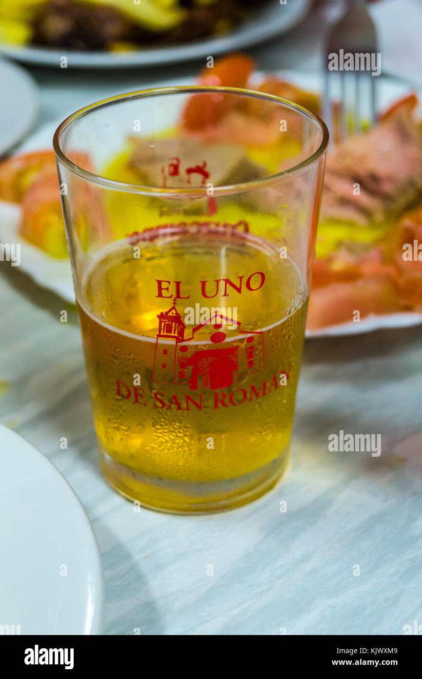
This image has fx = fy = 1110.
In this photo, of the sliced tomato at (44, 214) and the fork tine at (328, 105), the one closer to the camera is the sliced tomato.
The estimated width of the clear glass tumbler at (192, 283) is 3 inches.
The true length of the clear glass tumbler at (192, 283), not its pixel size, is 5 inches.
